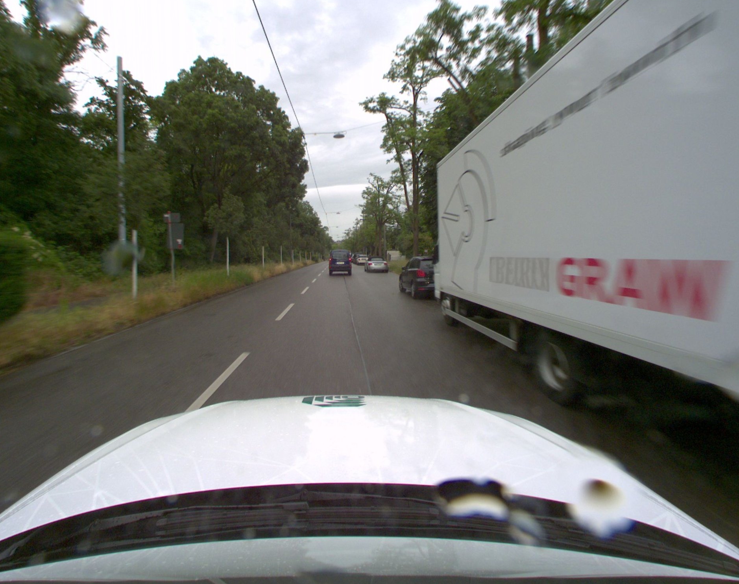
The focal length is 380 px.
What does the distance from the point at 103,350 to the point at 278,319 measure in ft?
11.8

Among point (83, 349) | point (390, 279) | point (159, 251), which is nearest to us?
point (83, 349)

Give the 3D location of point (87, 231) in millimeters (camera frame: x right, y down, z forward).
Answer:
(-13759, -2870, 16970)

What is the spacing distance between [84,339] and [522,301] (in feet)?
25.2

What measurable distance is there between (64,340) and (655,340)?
335 inches

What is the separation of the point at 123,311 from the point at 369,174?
4559 cm

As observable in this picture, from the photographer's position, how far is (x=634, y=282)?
285 cm

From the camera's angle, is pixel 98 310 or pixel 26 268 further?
pixel 98 310

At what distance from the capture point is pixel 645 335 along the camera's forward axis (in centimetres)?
278

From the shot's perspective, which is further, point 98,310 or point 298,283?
point 298,283

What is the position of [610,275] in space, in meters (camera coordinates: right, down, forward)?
(1.77, -0.14, 3.06)

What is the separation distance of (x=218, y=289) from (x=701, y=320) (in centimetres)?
1490

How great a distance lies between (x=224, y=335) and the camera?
719 centimetres

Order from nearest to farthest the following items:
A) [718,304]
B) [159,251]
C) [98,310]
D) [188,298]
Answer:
[718,304] < [98,310] < [188,298] < [159,251]

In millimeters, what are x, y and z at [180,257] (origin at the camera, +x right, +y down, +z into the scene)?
(-15386, -2688, 29219)

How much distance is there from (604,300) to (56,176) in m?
22.2

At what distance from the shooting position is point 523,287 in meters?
4.45

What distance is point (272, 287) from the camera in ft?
57.8

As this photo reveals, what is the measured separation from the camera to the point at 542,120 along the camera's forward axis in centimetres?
383

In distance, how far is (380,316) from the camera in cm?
938

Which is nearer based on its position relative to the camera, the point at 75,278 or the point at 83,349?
the point at 83,349

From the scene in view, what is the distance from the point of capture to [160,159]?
9.73 metres

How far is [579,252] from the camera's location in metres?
3.42
